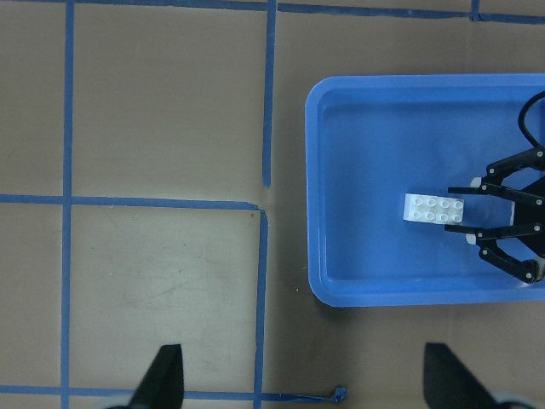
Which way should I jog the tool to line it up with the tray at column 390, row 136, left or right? Right.
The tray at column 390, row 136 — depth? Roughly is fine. 483mm.
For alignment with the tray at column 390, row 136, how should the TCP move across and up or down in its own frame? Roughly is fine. Right by 126mm, up by 105mm.
